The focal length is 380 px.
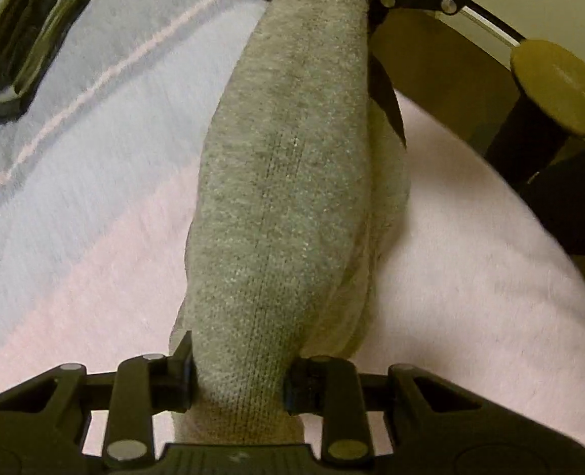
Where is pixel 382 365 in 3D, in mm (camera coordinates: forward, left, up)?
(356, -93, -126)

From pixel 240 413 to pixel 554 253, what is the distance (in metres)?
0.415

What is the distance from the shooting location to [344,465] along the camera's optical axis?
2.38 inches

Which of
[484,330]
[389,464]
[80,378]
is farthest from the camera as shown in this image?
[484,330]

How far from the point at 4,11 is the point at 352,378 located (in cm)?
76.8

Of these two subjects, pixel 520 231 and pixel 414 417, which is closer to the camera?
pixel 414 417

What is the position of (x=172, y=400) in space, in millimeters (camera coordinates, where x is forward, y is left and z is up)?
(97, 34, -47)

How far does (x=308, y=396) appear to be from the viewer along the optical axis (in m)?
0.100

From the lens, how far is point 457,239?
15.22 inches

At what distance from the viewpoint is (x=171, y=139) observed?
49.3 centimetres

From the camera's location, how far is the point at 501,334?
0.344 meters

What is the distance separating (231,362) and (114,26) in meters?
0.719

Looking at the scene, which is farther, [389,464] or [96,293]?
[96,293]

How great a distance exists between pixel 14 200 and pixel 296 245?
2.060 feet

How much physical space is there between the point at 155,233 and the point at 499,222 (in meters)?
0.413

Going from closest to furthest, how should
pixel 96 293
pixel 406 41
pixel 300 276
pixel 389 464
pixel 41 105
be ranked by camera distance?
pixel 389 464 → pixel 300 276 → pixel 96 293 → pixel 41 105 → pixel 406 41

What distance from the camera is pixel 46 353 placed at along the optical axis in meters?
0.422

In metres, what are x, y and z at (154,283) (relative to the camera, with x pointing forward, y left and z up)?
(0.430, 0.165, -0.055)

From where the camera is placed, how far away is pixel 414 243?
39.2 centimetres

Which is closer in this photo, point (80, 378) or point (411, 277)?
point (80, 378)

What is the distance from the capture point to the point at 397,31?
1242 millimetres

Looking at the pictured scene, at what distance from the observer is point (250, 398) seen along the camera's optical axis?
10.6 centimetres

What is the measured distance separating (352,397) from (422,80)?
1.292m
